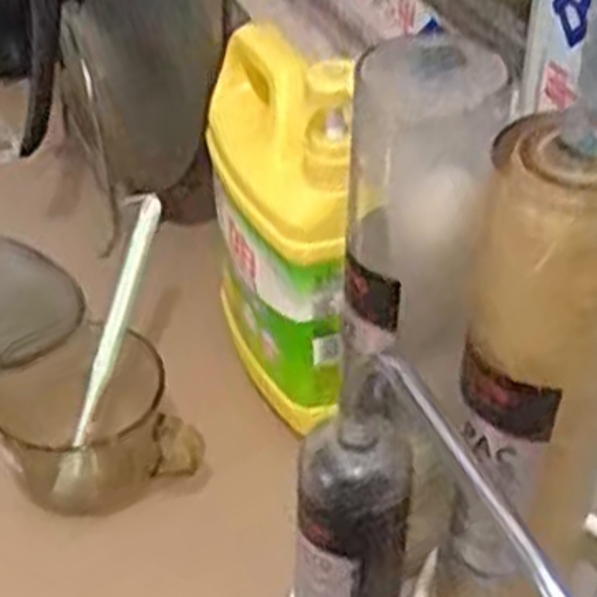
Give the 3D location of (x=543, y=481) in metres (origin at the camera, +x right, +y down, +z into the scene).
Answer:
(0.092, 0.069, 0.423)

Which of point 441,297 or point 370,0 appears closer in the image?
point 441,297

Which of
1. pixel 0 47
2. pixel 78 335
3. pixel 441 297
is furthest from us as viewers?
pixel 0 47

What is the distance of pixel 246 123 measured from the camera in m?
0.64

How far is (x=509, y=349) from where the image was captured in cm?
39.3

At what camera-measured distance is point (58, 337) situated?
705 mm

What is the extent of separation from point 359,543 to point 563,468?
88 millimetres

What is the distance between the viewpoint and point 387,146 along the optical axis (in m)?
0.41

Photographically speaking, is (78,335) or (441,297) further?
(78,335)

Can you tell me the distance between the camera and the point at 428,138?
16.00 inches

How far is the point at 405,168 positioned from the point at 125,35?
0.48m

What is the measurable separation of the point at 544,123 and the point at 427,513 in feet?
0.73

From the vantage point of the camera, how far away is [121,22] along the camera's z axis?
2.747ft

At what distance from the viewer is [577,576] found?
1.727ft

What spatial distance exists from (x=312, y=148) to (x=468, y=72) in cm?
20.2

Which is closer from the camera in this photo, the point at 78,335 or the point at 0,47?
the point at 78,335

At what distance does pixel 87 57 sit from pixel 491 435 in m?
0.54

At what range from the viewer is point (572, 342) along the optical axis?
37.9 centimetres

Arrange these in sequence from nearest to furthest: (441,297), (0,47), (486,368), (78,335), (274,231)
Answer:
(486,368), (441,297), (274,231), (78,335), (0,47)

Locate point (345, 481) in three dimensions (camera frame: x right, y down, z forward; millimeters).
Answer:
(19, 72, 440)

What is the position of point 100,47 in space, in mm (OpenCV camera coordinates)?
(-147, -185, 842)

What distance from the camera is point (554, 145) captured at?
365mm

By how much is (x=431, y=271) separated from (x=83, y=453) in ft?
0.90
